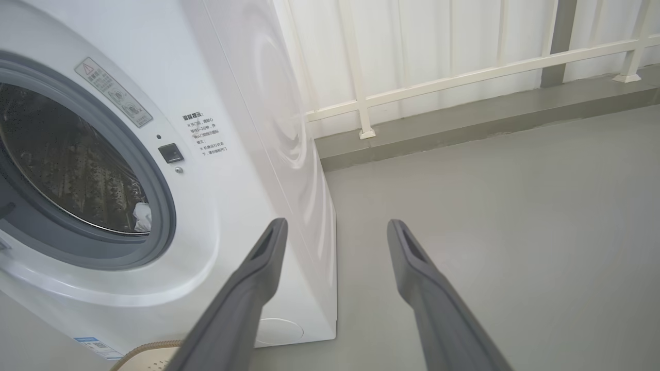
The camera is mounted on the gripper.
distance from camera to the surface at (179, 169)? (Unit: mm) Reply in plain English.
The surface at (179, 169) sits 314 mm from the camera.
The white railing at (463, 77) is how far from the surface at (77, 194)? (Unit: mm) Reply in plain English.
distance from the surface at (77, 194) to the white railing at (463, 77) is roughly 1393 mm
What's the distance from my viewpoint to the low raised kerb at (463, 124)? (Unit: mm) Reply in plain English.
The range from the camera to the low raised kerb at (463, 124) is 1067 mm.
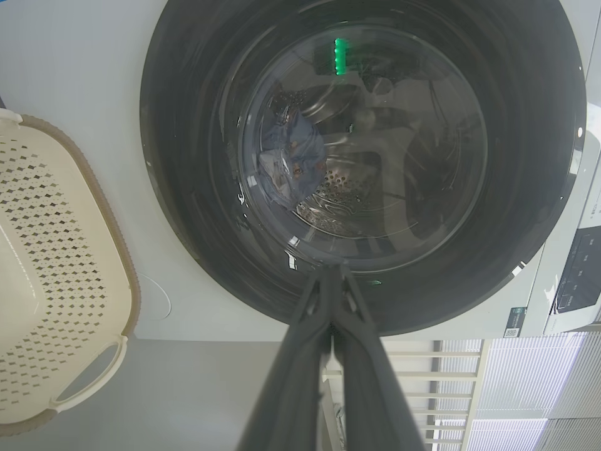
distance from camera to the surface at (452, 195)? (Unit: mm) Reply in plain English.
The surface at (452, 195) sits 371 mm from the camera.
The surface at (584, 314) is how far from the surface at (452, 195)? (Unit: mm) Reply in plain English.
distance from the surface at (452, 195) to the surface at (584, 314) is roughly 312 mm
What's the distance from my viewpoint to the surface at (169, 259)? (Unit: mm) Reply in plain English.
The range from the camera to the surface at (169, 259) is 495 mm.
